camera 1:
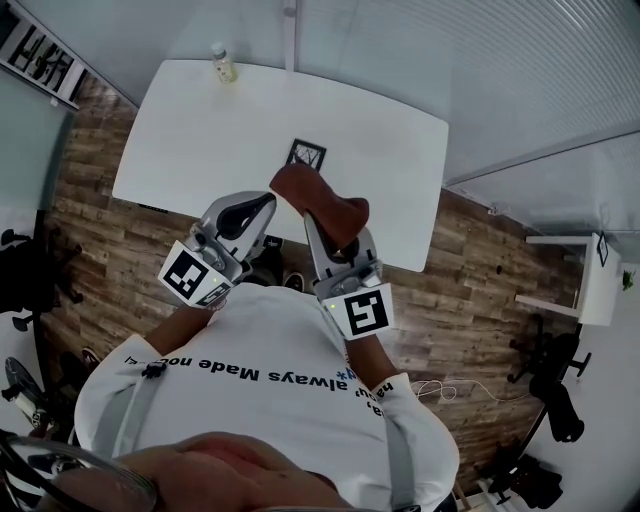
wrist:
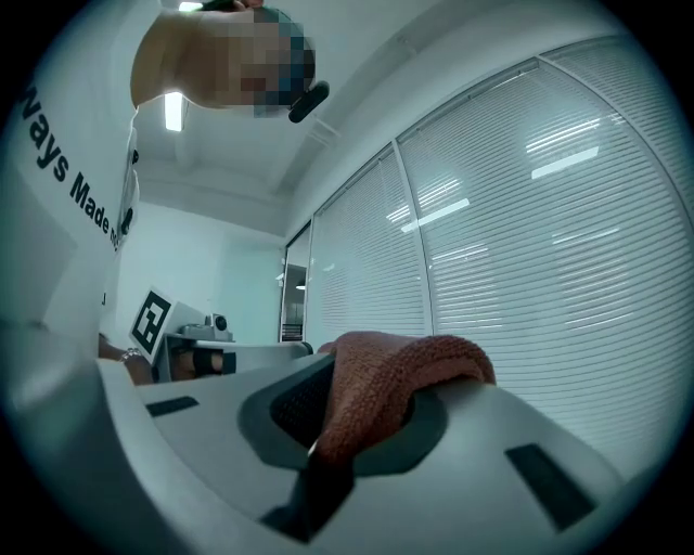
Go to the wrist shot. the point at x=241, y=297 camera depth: 184.2 cm
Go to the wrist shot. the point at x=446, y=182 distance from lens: 60.4 cm
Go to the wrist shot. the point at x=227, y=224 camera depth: 186.6 cm
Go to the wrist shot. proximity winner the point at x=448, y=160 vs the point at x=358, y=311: the point at x=448, y=160
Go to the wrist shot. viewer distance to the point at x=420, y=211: 69.8 cm
